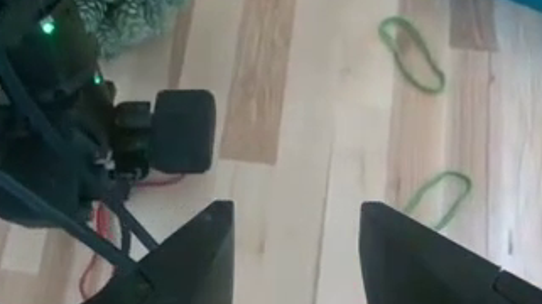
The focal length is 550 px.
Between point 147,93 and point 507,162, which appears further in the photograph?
point 147,93

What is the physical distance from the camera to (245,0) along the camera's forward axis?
1.573 feet

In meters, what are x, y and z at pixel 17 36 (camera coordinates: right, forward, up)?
(-0.121, 0.254, 0.055)

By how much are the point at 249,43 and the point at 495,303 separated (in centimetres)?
42.0

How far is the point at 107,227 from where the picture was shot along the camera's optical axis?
0.438 metres

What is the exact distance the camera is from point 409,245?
8.5cm

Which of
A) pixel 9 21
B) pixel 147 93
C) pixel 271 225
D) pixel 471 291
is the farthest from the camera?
pixel 147 93

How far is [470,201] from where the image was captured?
0.425 meters

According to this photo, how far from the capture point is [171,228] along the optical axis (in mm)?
434

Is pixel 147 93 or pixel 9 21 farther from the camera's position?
pixel 147 93

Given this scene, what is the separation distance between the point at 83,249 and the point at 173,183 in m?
0.088

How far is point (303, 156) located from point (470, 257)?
0.361m

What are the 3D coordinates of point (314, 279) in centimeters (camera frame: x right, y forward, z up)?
(3.2, 41.8, -9.5)

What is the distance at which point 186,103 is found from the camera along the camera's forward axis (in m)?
0.376

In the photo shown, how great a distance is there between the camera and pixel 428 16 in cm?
46.5

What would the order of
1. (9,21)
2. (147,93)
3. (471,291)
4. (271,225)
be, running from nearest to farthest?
1. (471,291)
2. (9,21)
3. (271,225)
4. (147,93)

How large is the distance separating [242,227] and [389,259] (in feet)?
1.134

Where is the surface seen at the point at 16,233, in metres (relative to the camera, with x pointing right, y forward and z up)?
(-0.209, 0.441, -0.067)

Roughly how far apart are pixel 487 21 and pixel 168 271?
450 mm

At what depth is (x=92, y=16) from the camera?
36.2cm

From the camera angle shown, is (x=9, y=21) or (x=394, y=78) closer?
(x=9, y=21)

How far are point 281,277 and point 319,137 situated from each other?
11.4 cm

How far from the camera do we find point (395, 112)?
0.446 meters
